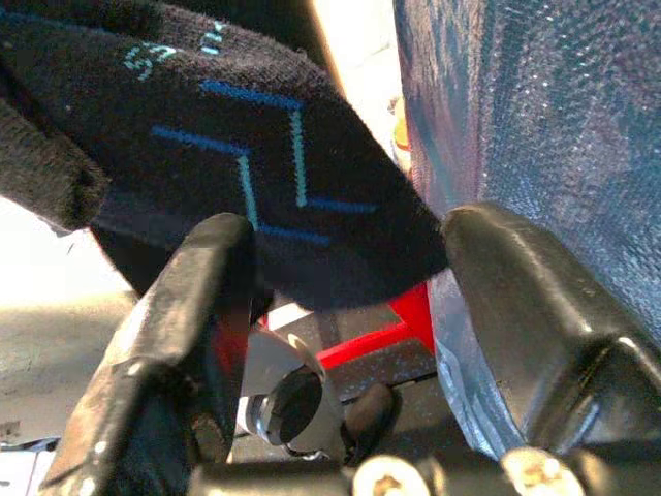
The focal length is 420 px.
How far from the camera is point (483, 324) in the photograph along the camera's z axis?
0.085m

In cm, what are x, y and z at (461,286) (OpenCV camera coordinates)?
(3.1, 1.1, 9.8)

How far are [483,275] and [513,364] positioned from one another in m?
0.018

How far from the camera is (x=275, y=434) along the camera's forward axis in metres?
0.369

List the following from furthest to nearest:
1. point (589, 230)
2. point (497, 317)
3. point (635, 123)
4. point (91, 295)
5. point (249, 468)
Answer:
point (91, 295), point (589, 230), point (635, 123), point (497, 317), point (249, 468)

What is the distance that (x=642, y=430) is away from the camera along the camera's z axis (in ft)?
0.177

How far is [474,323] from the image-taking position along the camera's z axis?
3.56 inches

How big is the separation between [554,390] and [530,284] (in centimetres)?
1.6

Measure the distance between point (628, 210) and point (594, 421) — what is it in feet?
0.364

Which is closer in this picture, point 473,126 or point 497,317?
point 497,317

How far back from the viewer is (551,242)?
7.0 centimetres

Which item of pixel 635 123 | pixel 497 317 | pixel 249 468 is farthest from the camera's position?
pixel 635 123

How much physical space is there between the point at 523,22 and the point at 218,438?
0.587 ft

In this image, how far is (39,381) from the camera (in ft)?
0.680

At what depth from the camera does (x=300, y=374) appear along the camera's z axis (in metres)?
0.384

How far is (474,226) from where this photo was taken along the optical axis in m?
0.086

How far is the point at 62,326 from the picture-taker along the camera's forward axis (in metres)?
0.218

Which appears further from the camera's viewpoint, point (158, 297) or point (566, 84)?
point (566, 84)

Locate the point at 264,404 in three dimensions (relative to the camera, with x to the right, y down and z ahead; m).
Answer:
(-0.058, 0.144, 0.364)

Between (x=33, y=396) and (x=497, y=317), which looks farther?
(x=33, y=396)

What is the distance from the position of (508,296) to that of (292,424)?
0.353m

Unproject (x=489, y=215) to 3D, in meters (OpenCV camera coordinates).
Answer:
(0.032, -0.005, 0.084)

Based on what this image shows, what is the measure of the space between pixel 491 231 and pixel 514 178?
0.495ft
